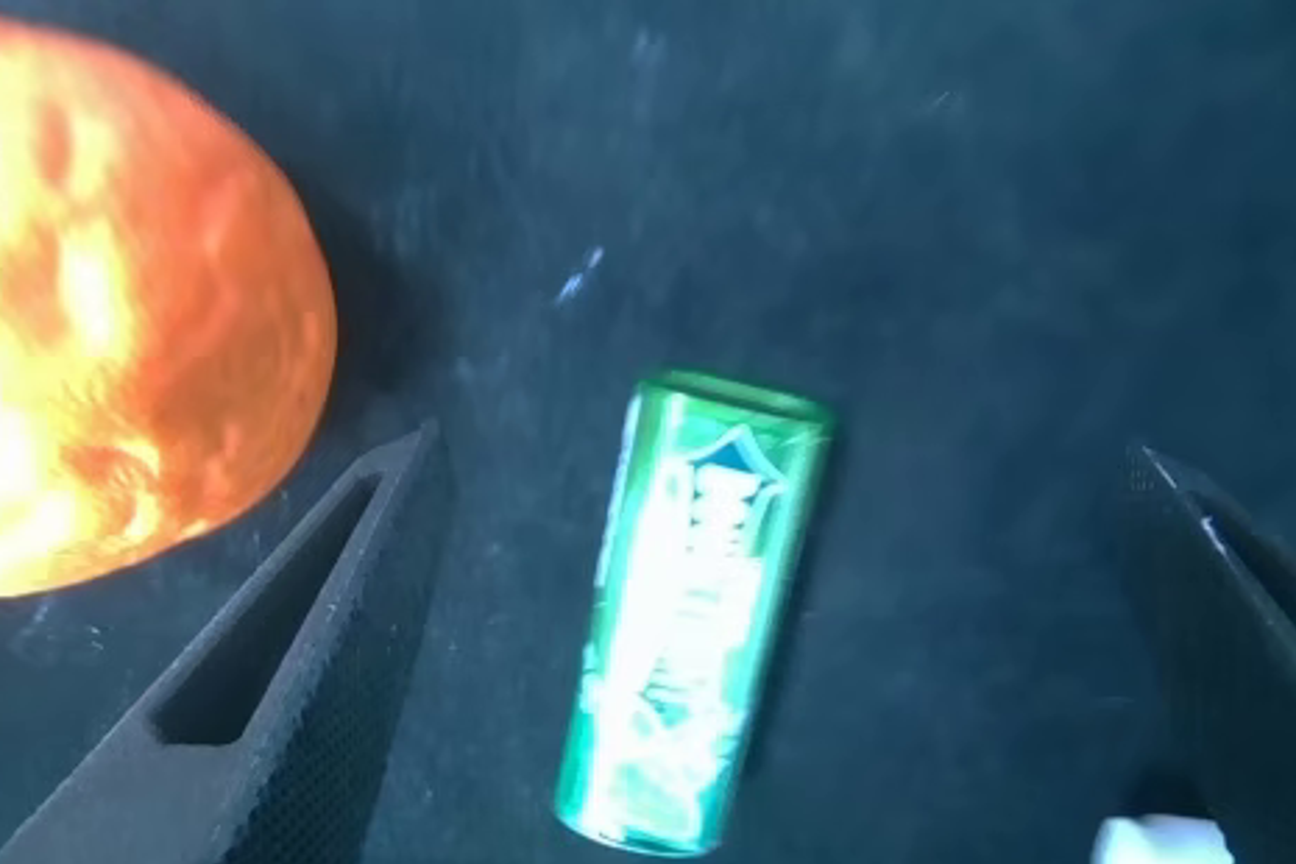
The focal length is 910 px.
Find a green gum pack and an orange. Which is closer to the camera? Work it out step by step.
Green gum pack: at (692, 614), depth ≈ 14.4 cm
Orange: at (51, 333), depth ≈ 9.1 cm
Compare the depths: 9.1 < 14.4
Closer to the camera: orange
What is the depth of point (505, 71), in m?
0.135
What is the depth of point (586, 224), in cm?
14.1
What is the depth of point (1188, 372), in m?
0.141
